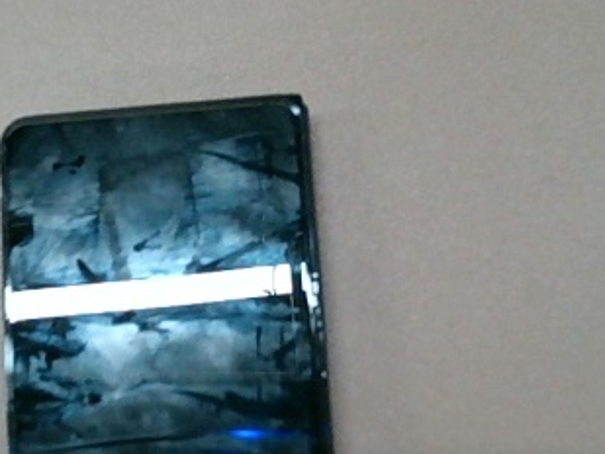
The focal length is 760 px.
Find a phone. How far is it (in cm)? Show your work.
Pixel: (169, 451)
Edge pixels: (11, 448), (332, 437)
Size in pixels = √((332 − 11)² + (448 − 437)²) = 321 px
True size ≈ 7.0 cm
Distance = focal length × true size / size in pixels = 760 × 7.0 / 321 = 16.6 cm
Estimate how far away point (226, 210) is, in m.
0.17
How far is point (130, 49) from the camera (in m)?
0.19
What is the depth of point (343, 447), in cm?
17.7
